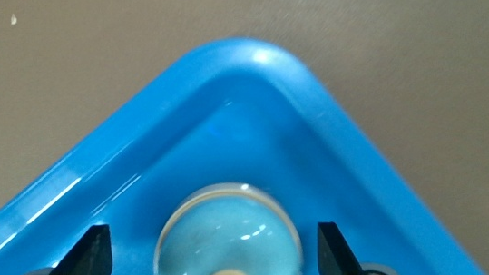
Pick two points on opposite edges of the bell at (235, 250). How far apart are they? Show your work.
Real size ≈ 5.9 cm
Edge pixels: (155, 250), (302, 250)
Size in the image = 302 − 155 = 147 px
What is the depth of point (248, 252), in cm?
12.7
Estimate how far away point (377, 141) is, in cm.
17.1
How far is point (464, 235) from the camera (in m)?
0.170
